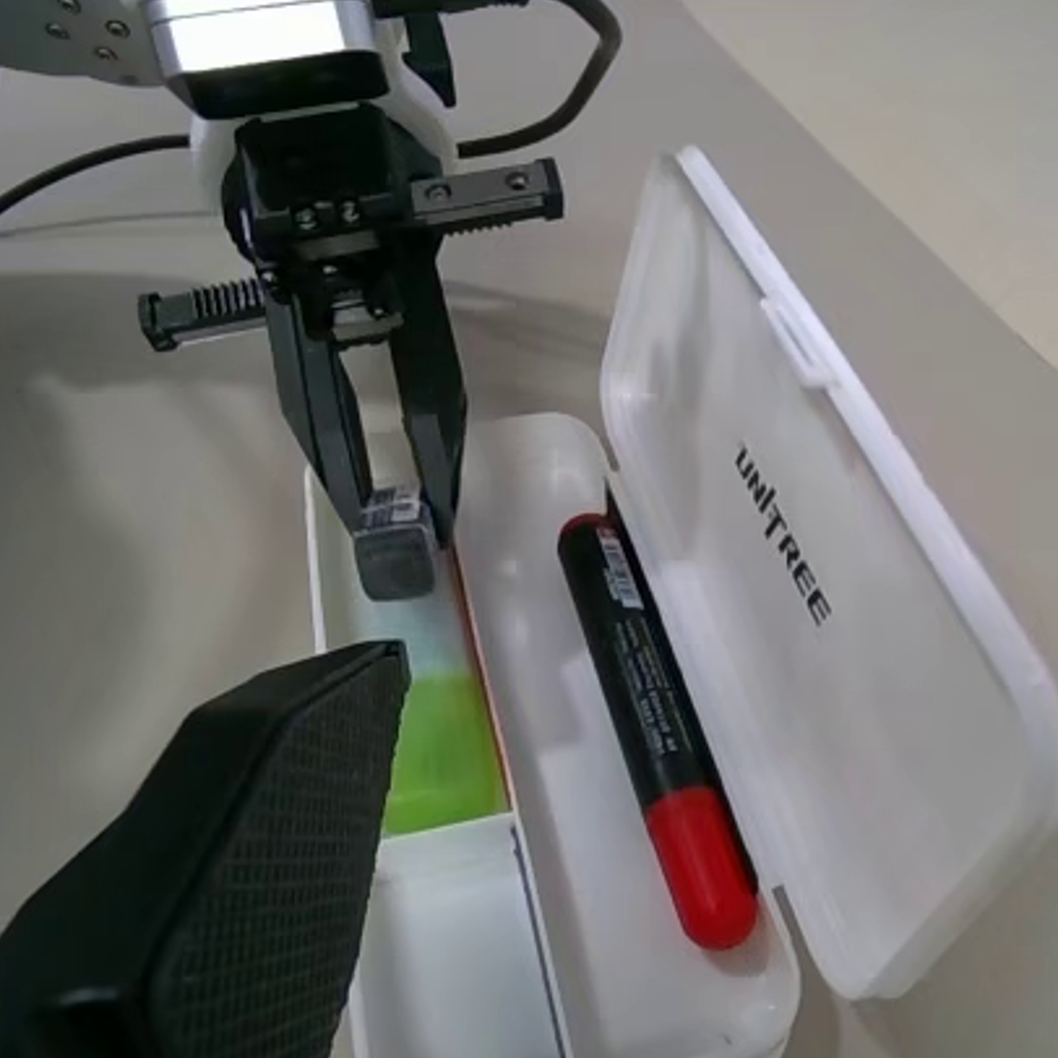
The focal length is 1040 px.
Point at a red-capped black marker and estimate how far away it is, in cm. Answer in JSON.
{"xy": [691, 829], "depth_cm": 21.8}
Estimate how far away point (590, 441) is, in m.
0.314
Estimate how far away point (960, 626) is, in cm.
15.0
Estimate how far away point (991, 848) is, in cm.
14.7
